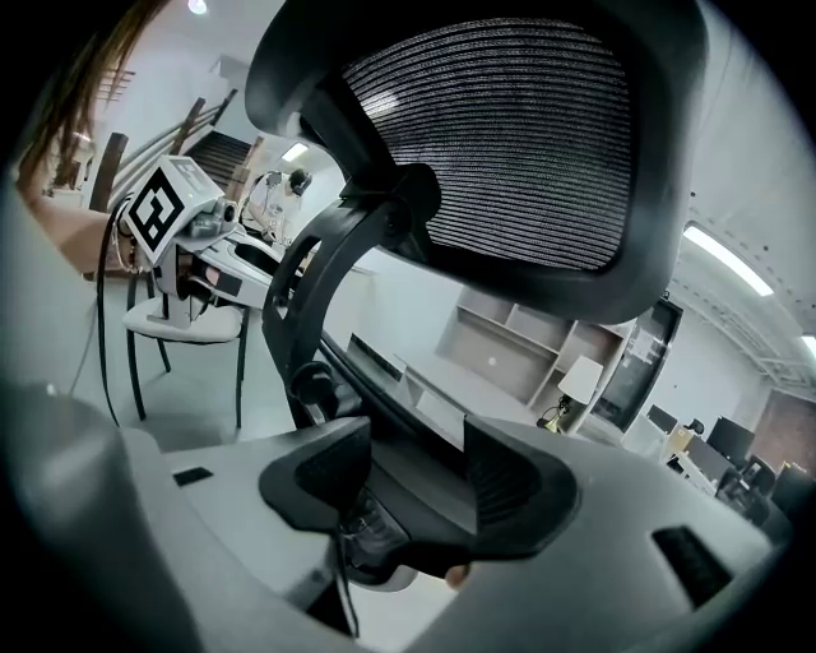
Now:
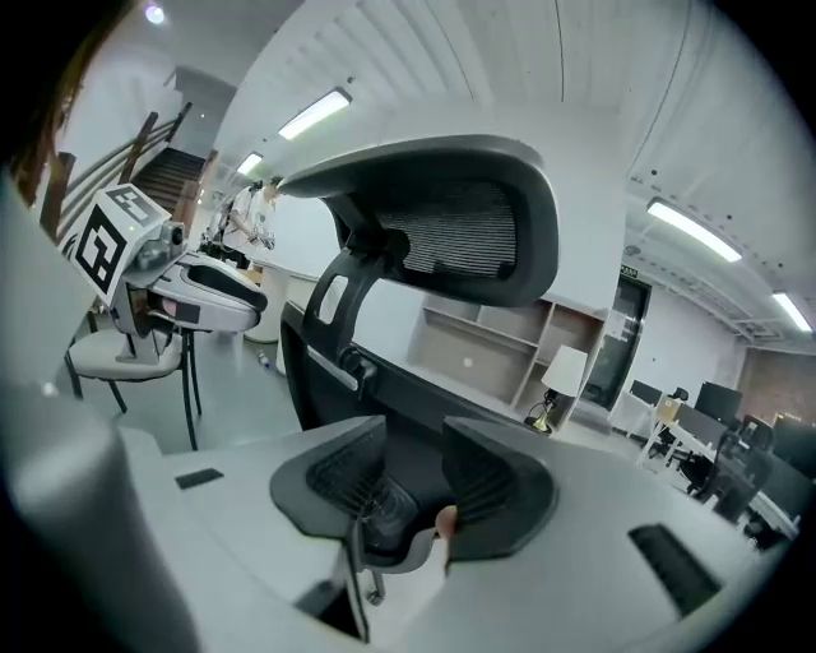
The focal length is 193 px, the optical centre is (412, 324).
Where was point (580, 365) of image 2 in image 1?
[595, 376]
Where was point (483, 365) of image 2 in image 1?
[507, 366]
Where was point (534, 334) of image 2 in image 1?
[558, 342]
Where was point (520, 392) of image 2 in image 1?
[537, 394]
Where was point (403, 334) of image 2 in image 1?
[436, 329]
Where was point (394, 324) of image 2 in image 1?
[427, 318]
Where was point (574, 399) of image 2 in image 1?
[586, 408]
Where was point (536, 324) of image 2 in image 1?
[560, 333]
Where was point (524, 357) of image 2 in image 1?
[546, 363]
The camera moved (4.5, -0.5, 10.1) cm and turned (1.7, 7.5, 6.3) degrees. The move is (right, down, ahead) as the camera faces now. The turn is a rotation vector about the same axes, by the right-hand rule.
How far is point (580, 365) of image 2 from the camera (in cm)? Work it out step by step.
Match in image 1: (595, 376)
Lens distortion: too large to triangulate
Estimated depth ~ 60.7 cm
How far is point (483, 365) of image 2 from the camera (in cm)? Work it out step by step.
Match in image 1: (507, 366)
Lens distortion: small
Corrected for the turn = (507, 366) rotated by (-1.7, -7.5, -6.3) degrees = (482, 361)
Parallax in y = 361 - 365 = -4 px, too small to triangulate
Estimated depth ~ 100.6 cm
